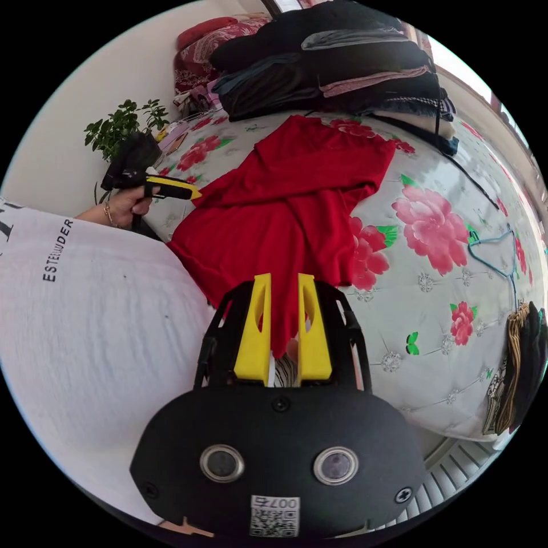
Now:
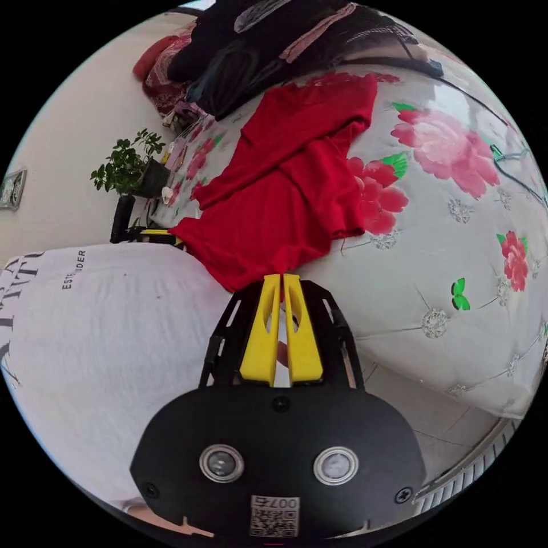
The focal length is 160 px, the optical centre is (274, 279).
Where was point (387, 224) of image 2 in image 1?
[369, 282]
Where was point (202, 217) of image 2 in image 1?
[190, 216]
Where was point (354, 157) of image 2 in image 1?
[356, 217]
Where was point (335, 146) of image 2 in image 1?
[344, 203]
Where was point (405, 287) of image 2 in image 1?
[373, 333]
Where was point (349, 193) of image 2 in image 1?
[347, 251]
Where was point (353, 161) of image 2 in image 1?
[354, 221]
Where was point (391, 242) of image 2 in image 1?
[369, 297]
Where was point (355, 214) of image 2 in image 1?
[347, 270]
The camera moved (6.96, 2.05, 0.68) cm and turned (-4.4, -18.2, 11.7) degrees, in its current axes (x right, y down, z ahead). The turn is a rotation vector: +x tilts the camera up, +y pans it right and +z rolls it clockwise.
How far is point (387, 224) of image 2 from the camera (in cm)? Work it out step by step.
Same point in image 1: (369, 282)
Lens distortion: too large to triangulate
Depth ≈ 16.3 cm
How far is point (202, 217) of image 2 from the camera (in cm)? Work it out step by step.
Same point in image 1: (190, 216)
Lens distortion: too large to triangulate
Depth ≈ 35.8 cm
